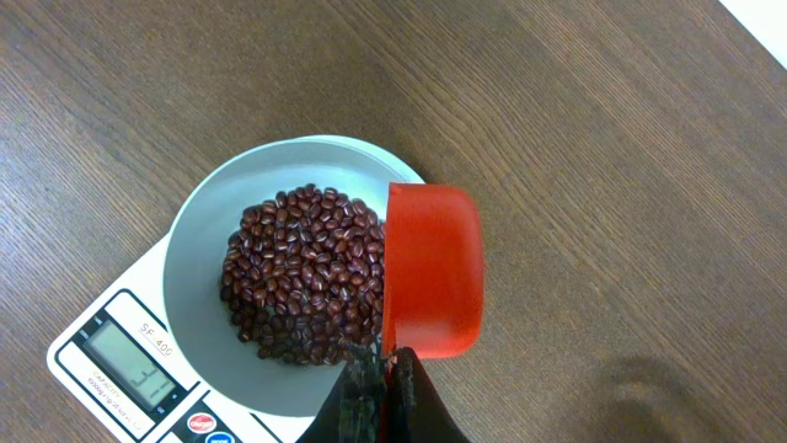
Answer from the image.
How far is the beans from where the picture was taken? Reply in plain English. 8.1 inches, roughly.
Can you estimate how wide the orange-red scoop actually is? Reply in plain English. I'd say 1.2 inches.
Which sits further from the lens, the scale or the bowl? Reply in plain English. The scale is more distant.
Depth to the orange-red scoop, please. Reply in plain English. 4.5 inches from the camera.
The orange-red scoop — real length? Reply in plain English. Looks like 2.1 inches.
